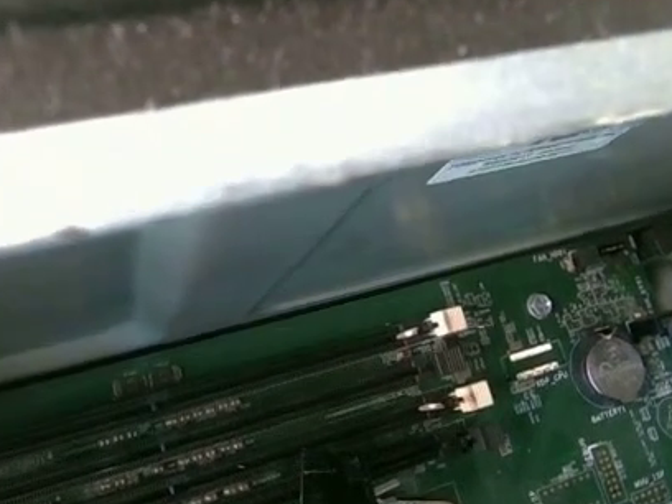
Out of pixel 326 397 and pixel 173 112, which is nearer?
pixel 173 112

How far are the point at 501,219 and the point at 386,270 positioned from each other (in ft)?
0.120

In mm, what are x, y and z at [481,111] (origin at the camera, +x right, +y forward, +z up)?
(8, 35, 8)

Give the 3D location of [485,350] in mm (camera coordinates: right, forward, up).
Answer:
(44, 198, -29)

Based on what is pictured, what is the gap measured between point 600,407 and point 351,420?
8.0 cm

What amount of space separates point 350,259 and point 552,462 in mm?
103

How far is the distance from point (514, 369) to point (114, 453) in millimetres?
116

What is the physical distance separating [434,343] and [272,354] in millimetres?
44

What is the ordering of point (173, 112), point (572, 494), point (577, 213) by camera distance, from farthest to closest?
1. point (572, 494)
2. point (577, 213)
3. point (173, 112)

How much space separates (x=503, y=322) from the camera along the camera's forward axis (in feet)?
0.663

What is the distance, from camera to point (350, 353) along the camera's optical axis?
18.3 cm

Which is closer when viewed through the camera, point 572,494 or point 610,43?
point 610,43

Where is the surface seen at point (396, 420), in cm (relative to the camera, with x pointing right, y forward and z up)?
(1.6, 18.0, -4.6)

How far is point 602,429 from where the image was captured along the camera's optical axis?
0.203m

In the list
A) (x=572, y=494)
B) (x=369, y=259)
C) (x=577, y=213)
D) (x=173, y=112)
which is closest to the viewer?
(x=173, y=112)

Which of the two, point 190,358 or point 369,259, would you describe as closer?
point 369,259

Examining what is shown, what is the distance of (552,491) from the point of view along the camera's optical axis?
0.631 feet

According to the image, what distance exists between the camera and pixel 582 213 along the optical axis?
17.4 centimetres

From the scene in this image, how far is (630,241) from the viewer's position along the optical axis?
0.217 meters

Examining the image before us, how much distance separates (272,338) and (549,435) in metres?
0.087

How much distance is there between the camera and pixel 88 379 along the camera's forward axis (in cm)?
16.3

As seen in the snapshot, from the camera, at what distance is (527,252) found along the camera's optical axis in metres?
0.211

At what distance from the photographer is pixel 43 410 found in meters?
0.158
